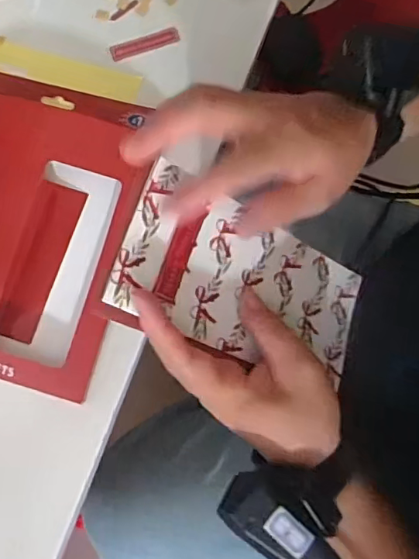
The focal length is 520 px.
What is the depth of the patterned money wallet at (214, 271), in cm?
32.1
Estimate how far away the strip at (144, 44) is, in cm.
44.8
